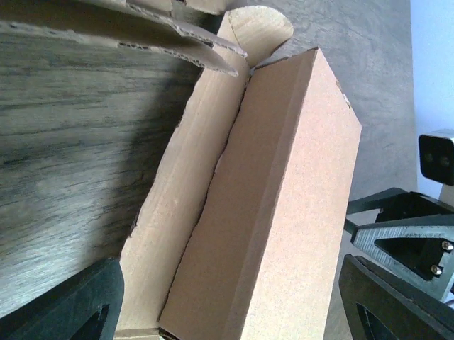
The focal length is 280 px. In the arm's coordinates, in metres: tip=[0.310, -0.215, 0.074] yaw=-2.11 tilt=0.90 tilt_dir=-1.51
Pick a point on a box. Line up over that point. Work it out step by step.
Box: pixel (254, 276)
Spot straight below the gripper: (140, 244)
Error right in the picture ≈ 0.030 m
Error up in the picture ≈ -0.013 m
Picture right, in the arm's axes = (cos(yaw), sin(yaw)) = (cos(-2.11), sin(-2.11)) = (-0.513, -0.858)
Picture up, in the arm's axes = (-sin(yaw), cos(yaw)) = (0.858, -0.513)
Move = error right · picture right + error up · picture up = 0.030 · (-0.513, -0.858) + (-0.013) · (0.858, -0.513) = (-0.027, -0.019) m
New position = tip + move = (0.310, -0.215) + (-0.027, -0.019) = (0.283, -0.234) m
Length of the move = √((-0.027)² + (-0.019)²) = 0.033 m
Lined up before moving (within 0.02 m)? 0.033 ≥ 0.02, so no
